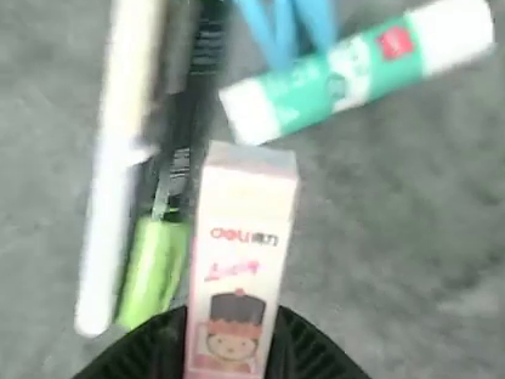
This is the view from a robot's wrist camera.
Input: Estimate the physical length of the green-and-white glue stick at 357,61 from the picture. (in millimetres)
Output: ~82 millimetres
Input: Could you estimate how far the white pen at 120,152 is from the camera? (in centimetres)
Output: ~16.8 centimetres
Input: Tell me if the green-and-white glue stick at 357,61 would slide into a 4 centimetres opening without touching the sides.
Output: yes
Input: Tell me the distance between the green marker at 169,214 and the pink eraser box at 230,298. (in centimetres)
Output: ~6.7 centimetres
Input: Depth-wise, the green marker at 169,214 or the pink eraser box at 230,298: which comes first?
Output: the pink eraser box
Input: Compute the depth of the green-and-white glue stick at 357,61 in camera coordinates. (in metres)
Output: ~0.158 metres
